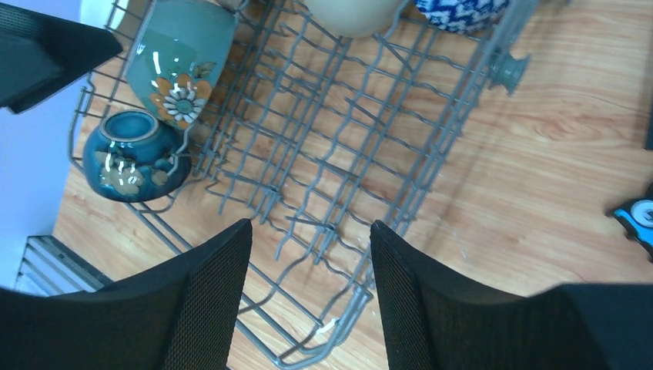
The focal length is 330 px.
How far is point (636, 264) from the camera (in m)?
0.247
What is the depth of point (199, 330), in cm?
8.6
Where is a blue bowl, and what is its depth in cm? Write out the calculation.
Location: (132, 146)
Edge pixels: (116, 114), (150, 199)
Size in pixels = sqrt((150 - 116)^2 + (199 - 114)^2) = 92 px
Physical size: about 10.6 cm
Depth = focal length * physical size / size in pixels = 330 * 10.6 / 92 = 38.0 cm
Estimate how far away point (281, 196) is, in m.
0.386
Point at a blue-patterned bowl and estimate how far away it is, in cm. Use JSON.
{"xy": [459, 15], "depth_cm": 26.4}
